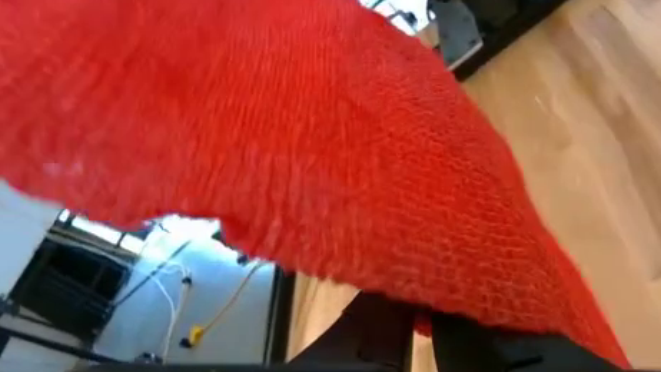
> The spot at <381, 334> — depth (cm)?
Approx. 6.5 centimeters.
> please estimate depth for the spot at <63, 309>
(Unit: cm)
Approx. 405.6 centimeters.
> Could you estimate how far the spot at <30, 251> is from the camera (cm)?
Approx. 413.2 centimeters.
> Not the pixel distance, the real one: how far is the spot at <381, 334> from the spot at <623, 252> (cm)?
Approx. 26.5 centimeters.
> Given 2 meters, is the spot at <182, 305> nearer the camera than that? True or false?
False.
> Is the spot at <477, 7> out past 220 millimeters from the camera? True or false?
True.
